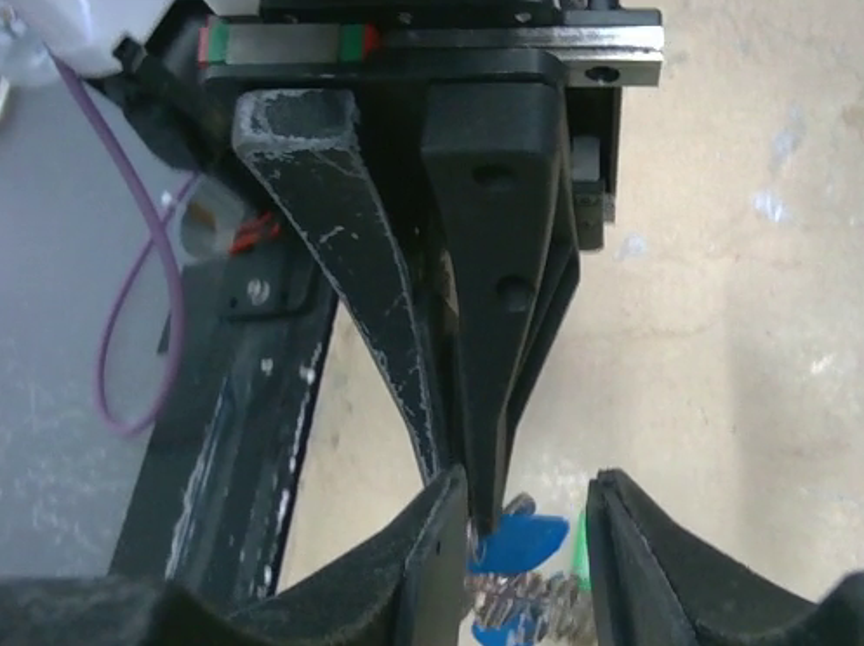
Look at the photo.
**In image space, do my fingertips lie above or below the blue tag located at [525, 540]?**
The fingertips appear above the blue tag located at [525, 540] in the camera image.

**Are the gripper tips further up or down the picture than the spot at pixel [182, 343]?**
The gripper tips are further down in the picture.

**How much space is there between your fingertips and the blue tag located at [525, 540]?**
About 6.3 cm straight-line.

